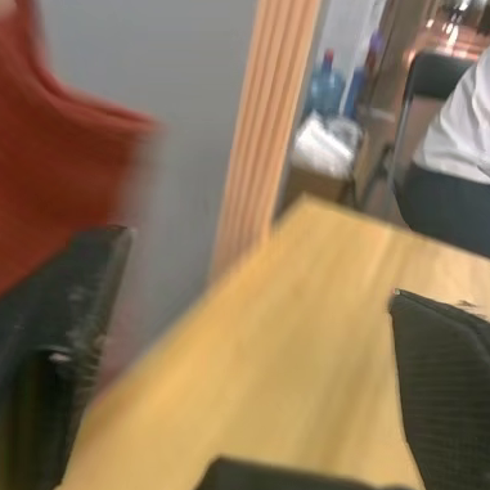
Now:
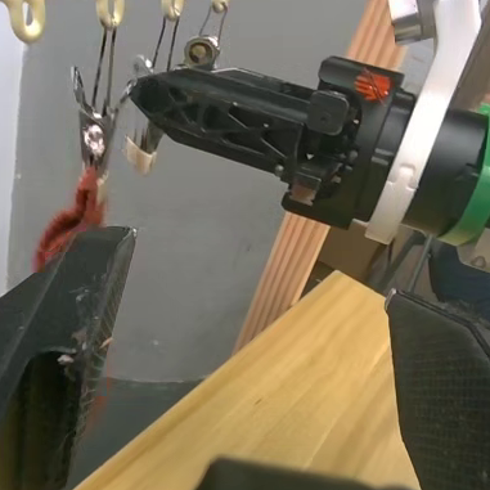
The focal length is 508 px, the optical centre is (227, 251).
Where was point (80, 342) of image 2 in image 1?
on the gripper
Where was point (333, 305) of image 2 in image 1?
[308, 232]
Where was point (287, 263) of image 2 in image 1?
[248, 204]
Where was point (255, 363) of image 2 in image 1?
[230, 305]
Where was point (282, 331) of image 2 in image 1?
[255, 267]
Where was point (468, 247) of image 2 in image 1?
moved
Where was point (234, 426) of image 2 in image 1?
[218, 377]
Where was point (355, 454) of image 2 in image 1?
[367, 381]
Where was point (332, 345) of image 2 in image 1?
[315, 271]
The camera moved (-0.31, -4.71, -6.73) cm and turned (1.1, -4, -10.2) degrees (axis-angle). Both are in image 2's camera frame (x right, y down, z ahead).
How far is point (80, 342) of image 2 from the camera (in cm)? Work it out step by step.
In image 1: it moves with the camera, so can't triangulate
Depth by eye ~ 6.3 cm
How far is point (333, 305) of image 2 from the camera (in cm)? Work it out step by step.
In image 1: (308, 232)
Lens distortion: small
With the camera's turn undone = (308, 232) rotated by (-1.1, 4, 10.2) degrees = (346, 260)
Parallax in y = 260 - 305 = -45 px
Pixels from centre = 260 - 251 = 9 px
Depth = (focal length * move down - pixels from centre * move ahead) / parallax = (508 * (-4.71) - 9 * (-6.73)) / (-45) = (-2392.68 - (-60.57)) / (-45) = -2332.11 / (-45) = 51.8 cm
